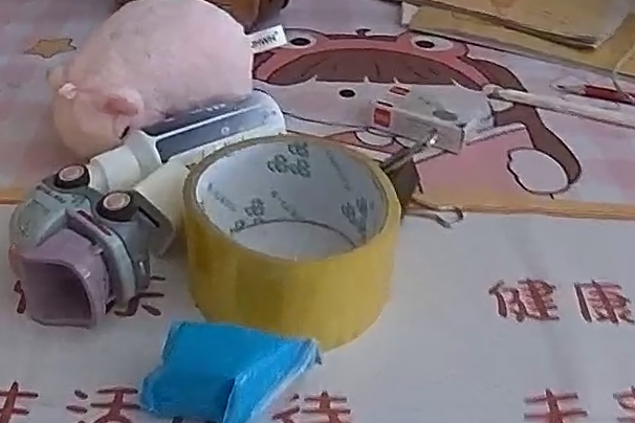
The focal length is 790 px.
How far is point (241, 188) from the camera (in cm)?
33.6
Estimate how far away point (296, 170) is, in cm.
33.8
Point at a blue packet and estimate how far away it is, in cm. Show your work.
Location: (226, 377)
Endpoints: (161, 351), (278, 396)
Apparent size = √((278 − 161)² + (396 − 351)²) = 125 px
Actual size ≈ 4.2 cm
Distance from the camera = focal length × actual size ÷ apparent size = 790 × 4.2 ÷ 125 = 26.5 cm
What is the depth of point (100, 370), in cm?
28.6
